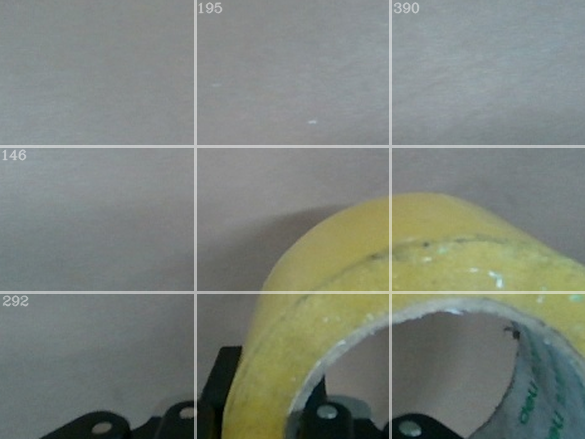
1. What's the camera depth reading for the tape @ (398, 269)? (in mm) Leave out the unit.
108
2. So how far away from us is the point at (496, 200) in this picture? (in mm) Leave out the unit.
197
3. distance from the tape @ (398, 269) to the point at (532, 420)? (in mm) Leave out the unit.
90
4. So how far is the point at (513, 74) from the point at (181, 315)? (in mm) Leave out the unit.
165
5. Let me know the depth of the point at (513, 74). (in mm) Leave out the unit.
193
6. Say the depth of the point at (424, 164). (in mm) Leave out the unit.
194
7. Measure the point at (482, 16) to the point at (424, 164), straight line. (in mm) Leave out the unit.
62
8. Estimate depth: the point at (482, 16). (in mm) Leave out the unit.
190
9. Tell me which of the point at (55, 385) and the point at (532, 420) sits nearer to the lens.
point at (532, 420)
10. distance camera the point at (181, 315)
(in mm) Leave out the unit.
197
